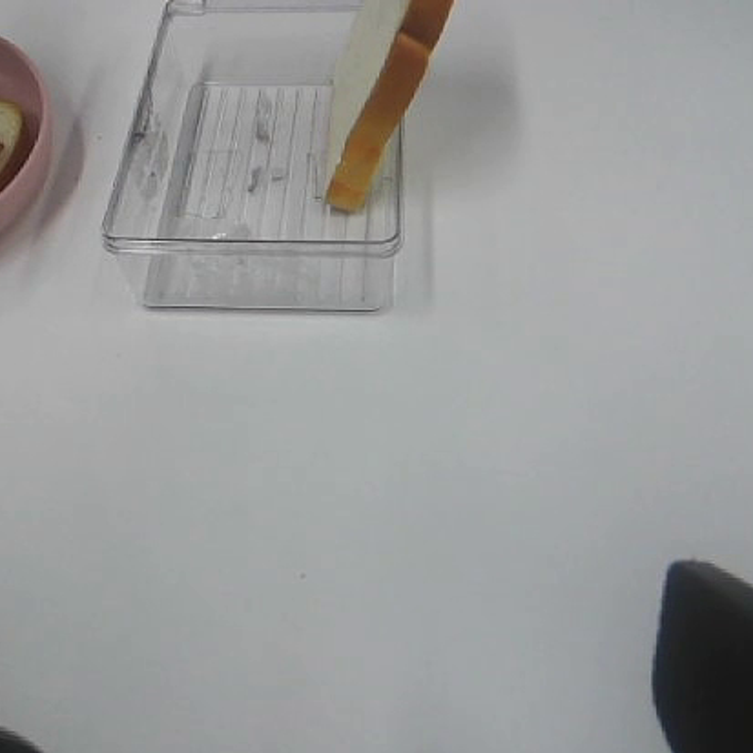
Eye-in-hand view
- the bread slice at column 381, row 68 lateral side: right
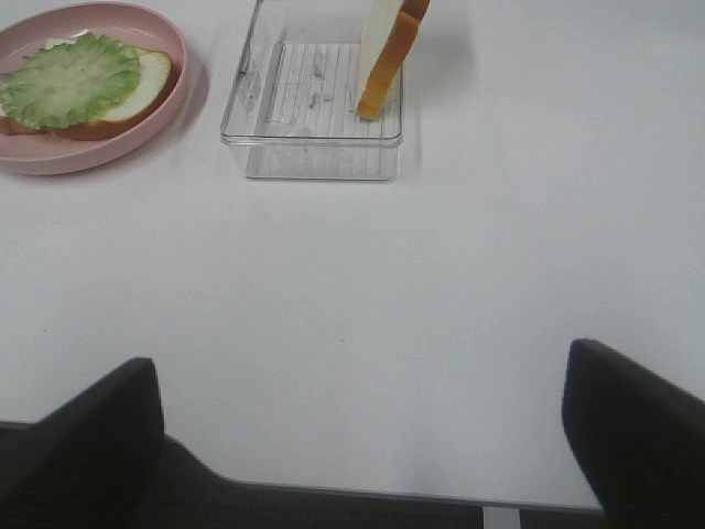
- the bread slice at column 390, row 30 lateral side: right
